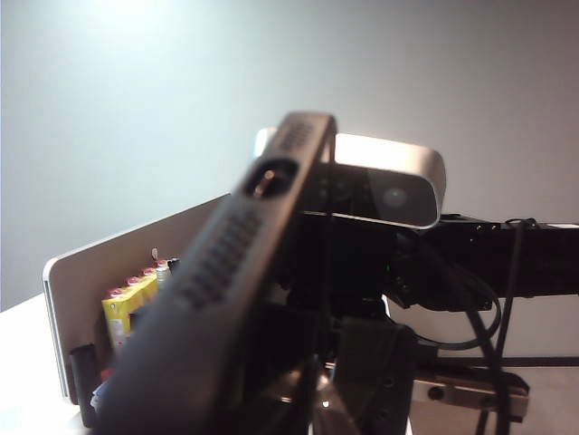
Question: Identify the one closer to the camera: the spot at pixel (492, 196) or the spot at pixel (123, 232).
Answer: the spot at pixel (123, 232)

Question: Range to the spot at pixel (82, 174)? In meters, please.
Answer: ~2.285 meters

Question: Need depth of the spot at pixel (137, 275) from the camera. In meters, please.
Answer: ~1.093 meters

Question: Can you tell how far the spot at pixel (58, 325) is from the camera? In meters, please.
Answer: ~0.836 meters

